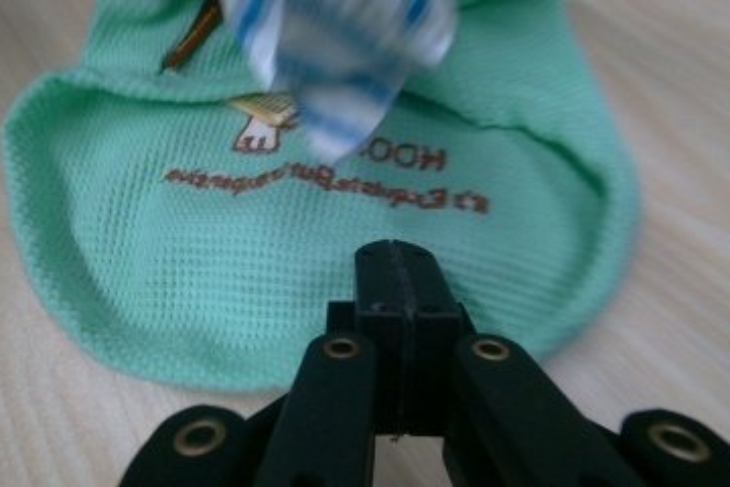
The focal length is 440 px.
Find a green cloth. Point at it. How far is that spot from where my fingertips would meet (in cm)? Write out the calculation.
Where the fingertips would meet: at (381, 269), depth ≈ 11.2 cm
Green cloth: at (189, 230), depth ≈ 12.5 cm
Forward = object depth - fingertip depth = 12.5 - 11.2 = 1.3 cm
Right of the fingertips ≈ -5.3 cm
Down from the fingertips ≈ -1.0 cm
Straight-line distance = √(forward² + right² + down²) = √(1.3² + (-5.3)² + (-1.0)²) = 5.5 cm
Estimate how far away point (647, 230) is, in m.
0.121
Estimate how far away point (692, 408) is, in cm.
10.2
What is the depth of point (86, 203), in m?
0.135
